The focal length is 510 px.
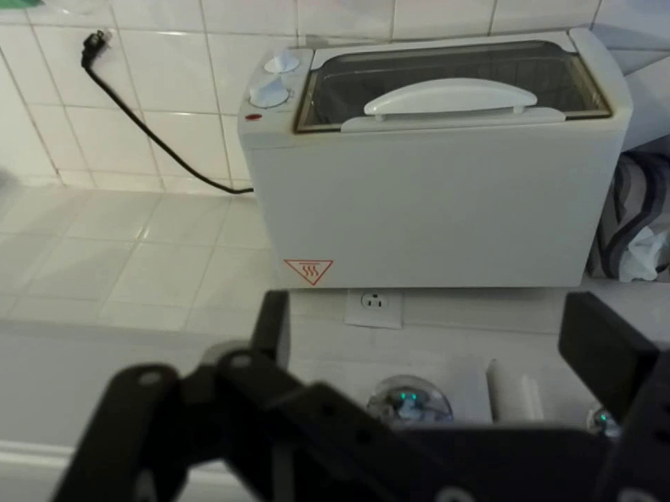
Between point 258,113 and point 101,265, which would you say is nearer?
point 258,113

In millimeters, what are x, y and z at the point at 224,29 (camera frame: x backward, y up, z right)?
(-622, 270, -134)

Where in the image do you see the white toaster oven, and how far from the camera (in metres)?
(437, 203), 0.522 metres

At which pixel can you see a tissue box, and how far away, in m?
(660, 224), 0.611 m

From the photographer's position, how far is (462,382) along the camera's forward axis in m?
0.21

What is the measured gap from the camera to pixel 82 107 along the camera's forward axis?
0.72 meters

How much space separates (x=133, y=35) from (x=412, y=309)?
49.0 cm

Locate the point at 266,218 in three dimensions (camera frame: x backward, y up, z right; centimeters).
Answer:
(-55.5, 3.5, -7.4)

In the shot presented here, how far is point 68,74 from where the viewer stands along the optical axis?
0.69 meters

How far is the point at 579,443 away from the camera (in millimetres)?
92

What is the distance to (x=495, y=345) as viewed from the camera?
0.61 metres

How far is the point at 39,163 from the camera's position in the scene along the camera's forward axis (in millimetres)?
801

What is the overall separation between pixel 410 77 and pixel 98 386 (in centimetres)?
48.1

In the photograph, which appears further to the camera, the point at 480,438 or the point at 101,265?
the point at 101,265

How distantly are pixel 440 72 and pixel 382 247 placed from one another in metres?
0.20

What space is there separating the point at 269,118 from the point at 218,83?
21.5cm

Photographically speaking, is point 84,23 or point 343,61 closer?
point 343,61

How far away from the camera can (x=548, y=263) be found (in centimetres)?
57.3

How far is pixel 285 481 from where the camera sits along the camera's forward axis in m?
0.10
